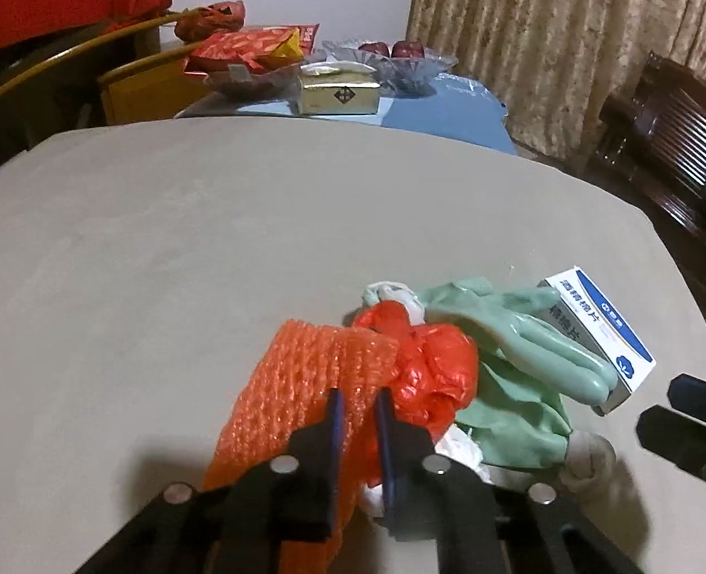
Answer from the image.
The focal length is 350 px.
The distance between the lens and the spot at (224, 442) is 119 millimeters.
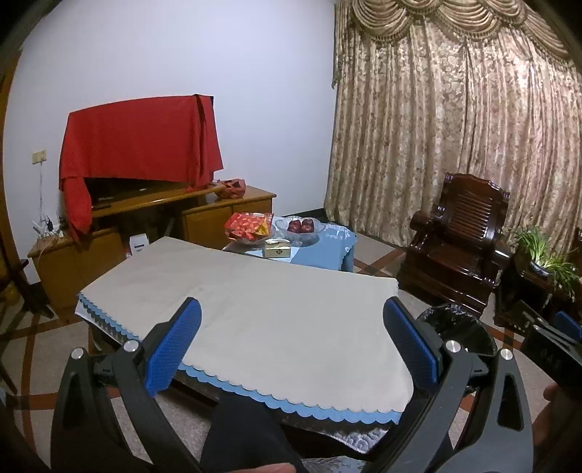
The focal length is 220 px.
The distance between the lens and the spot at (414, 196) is 2179 millimeters.
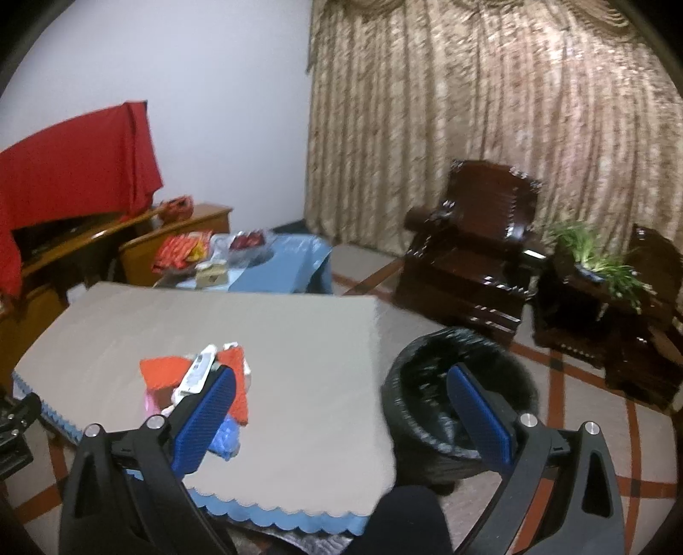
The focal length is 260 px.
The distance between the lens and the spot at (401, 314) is 1599 millimeters.
